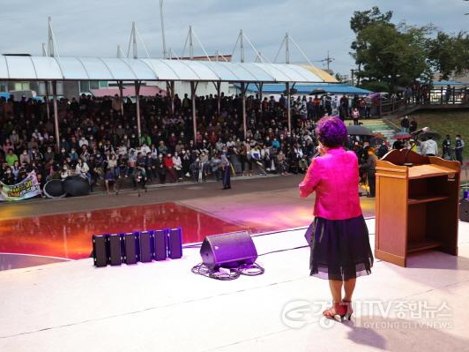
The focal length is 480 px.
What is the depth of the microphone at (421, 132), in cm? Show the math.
Edges: (411, 135), (429, 128)
Real size across the line of sight: about 27.9 cm
Size in the image = sqrt((429 - 411)^2 + (135 - 128)^2) = 19 px
Depth = focal length * real size / size in the image = 480 * 27.9 / 19 = 704.8 cm
